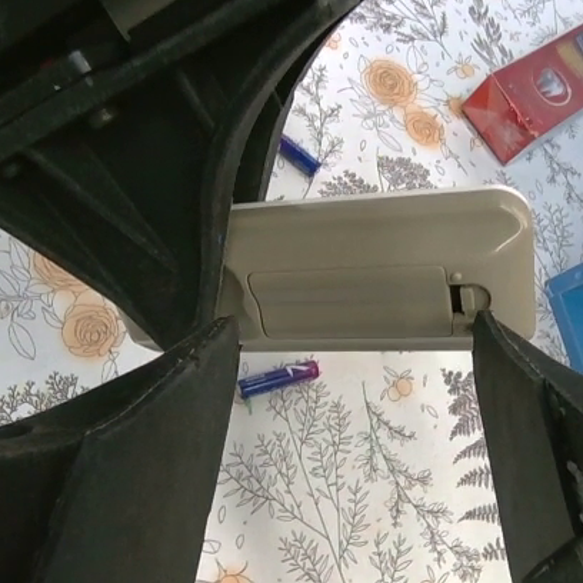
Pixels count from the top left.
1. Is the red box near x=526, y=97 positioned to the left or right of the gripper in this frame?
right
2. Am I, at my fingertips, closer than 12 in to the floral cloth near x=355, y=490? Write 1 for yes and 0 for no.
1
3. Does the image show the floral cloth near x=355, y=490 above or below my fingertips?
below
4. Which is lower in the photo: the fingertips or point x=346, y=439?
point x=346, y=439
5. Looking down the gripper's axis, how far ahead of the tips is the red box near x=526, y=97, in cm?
24.8 cm
